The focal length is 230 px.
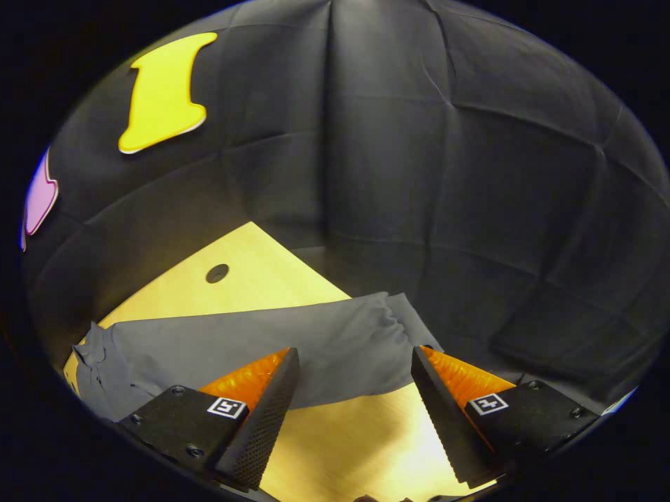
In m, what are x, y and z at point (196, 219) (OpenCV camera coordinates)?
(-0.321, -0.084, 0.441)

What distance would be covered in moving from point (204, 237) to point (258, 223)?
152mm

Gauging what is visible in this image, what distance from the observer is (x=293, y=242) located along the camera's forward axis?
0.641 metres

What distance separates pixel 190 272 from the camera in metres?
0.429

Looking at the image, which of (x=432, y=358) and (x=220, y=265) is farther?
(x=220, y=265)

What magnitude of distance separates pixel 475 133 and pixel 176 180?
625 mm

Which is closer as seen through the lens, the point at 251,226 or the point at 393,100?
the point at 393,100

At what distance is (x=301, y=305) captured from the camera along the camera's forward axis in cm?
33.1

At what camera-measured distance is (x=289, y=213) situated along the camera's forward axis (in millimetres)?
596

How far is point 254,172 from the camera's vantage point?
482mm

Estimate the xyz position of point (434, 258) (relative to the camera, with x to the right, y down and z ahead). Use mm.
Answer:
(266, 21, 556)

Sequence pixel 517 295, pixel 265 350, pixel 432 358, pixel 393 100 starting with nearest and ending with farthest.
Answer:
pixel 432 358
pixel 265 350
pixel 393 100
pixel 517 295

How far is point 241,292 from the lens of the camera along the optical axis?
14.42 inches

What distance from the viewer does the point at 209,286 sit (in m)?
0.387

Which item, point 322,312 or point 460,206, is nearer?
point 322,312

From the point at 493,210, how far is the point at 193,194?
2.192ft

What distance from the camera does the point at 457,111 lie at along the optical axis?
32.5 centimetres

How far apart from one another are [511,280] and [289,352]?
23.53 inches

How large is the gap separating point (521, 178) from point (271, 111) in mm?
581

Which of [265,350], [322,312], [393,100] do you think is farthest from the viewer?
[393,100]

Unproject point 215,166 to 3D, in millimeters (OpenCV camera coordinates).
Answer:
(-262, -207, 404)

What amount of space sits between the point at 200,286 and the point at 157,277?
17.7 centimetres

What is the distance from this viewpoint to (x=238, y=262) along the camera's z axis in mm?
434
